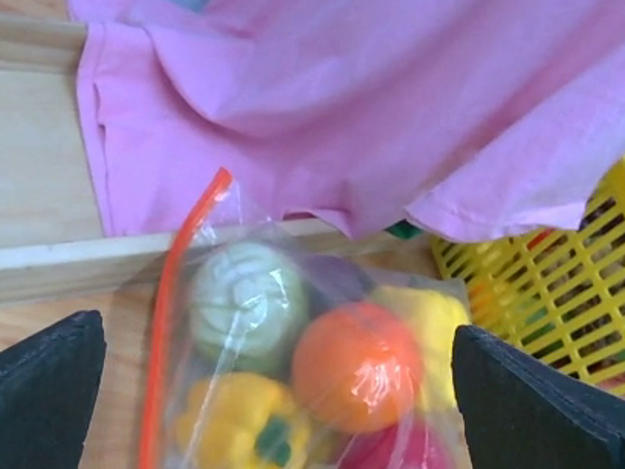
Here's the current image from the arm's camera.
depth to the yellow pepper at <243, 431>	0.345 meters
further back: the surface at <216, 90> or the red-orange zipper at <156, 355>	The surface at <216, 90>
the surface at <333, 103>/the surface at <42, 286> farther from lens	The surface at <333, 103>
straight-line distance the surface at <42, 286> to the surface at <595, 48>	0.379 meters
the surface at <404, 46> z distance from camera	0.459 meters
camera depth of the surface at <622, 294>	0.465 meters
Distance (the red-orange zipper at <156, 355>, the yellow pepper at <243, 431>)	0.081 meters
